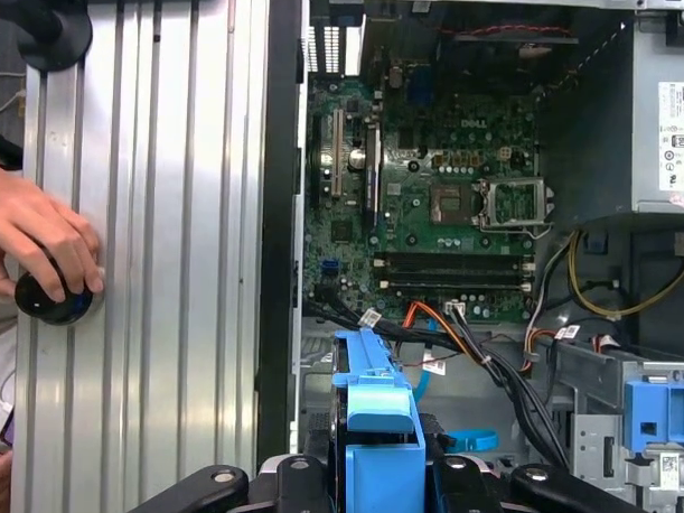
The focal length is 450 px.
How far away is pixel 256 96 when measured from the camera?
1.559 ft

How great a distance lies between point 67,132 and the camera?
1.548ft

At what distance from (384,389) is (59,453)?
482 mm

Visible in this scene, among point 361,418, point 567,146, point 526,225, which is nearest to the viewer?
point 361,418

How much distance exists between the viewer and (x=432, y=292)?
43.9 centimetres

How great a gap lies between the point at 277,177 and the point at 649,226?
0.331 m

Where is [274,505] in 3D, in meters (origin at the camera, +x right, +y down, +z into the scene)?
(-0.015, 0.054, 0.095)

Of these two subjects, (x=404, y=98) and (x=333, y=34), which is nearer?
(x=333, y=34)

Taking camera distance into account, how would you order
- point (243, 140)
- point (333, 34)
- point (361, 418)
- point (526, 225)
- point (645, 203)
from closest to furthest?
point (361, 418) → point (645, 203) → point (333, 34) → point (526, 225) → point (243, 140)

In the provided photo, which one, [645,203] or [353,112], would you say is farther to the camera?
[353,112]

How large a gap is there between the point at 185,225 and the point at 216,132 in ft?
0.342

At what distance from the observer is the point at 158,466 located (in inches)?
18.02

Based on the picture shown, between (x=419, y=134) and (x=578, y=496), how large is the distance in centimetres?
40.0

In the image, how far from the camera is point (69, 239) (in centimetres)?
41.9

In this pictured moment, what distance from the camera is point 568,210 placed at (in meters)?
0.401

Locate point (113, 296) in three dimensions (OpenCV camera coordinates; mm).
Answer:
(-241, 42, 466)

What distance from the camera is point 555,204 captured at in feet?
1.397

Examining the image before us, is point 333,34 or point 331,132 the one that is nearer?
point 333,34

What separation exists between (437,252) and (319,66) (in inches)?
8.49

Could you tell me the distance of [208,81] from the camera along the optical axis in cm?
47.6

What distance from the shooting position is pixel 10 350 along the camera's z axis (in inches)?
26.29

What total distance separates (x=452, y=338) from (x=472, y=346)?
0.019 metres

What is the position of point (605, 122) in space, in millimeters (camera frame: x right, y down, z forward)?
(207, -105, 348)
